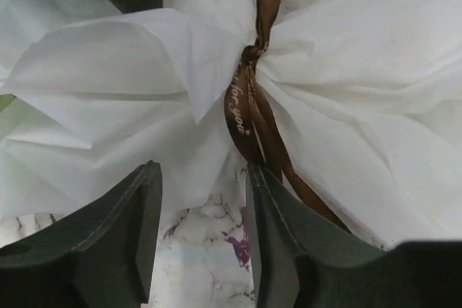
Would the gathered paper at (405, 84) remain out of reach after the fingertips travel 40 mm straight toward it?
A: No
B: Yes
B
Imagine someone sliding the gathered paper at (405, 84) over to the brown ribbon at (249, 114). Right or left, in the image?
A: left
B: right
A
